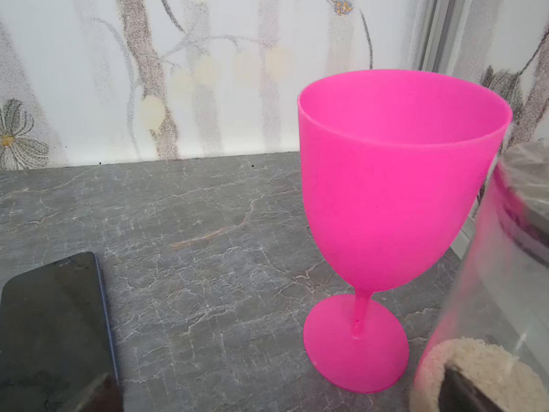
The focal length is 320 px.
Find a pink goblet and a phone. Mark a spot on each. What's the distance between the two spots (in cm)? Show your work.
Pink goblet: at (399, 157), depth ≈ 10.6 cm
Phone: at (53, 338), depth ≈ 22.6 cm
Offset in the image plane ≈ 22.3 cm
Depth offset = 22.6 - 10.6 = 12.0 cm
Distance = √(offset in the image plane² + depth offset²) = √(22.3² + 12.0²) = 25.3 cm
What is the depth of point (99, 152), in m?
0.478
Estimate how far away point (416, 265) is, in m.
0.143
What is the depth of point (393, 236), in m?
0.130
